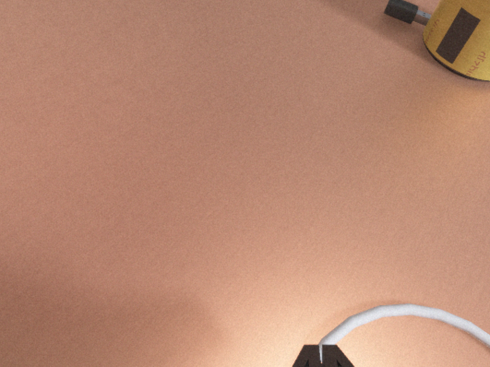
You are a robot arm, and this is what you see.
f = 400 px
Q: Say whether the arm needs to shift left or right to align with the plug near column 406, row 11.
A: right
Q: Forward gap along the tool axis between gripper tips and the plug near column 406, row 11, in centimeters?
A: 22.2 cm
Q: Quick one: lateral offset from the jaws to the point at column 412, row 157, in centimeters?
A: right 6.1 cm
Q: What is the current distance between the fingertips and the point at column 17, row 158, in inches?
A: 6.0 in
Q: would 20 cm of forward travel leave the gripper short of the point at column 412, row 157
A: nope
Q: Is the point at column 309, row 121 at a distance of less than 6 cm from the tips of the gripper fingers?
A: nope
